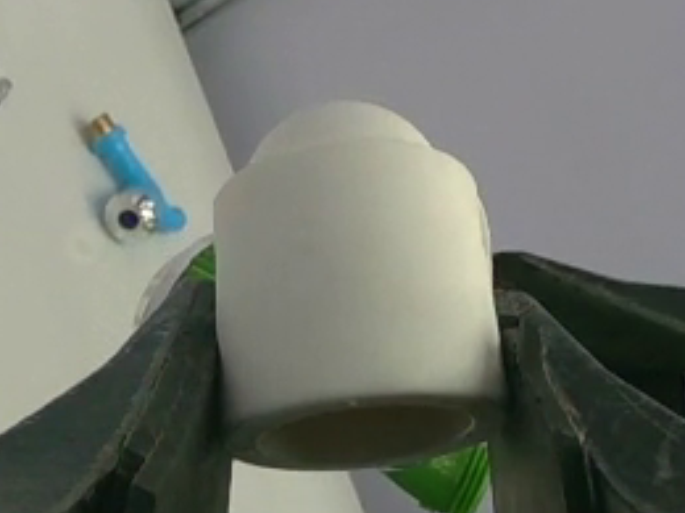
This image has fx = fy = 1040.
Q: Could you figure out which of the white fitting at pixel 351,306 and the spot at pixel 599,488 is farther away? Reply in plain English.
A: Of the white fitting at pixel 351,306 and the spot at pixel 599,488, the more distant from the viewpoint is the white fitting at pixel 351,306.
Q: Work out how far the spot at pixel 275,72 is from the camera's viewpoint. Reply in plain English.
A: From where the picture was taken, the spot at pixel 275,72 is about 103.8 cm away.
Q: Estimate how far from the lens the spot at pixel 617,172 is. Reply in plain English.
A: By my estimate, the spot at pixel 617,172 is 88.9 cm from the camera.
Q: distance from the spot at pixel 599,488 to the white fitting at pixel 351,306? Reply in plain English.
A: The distance of the spot at pixel 599,488 from the white fitting at pixel 351,306 is about 4.9 cm.
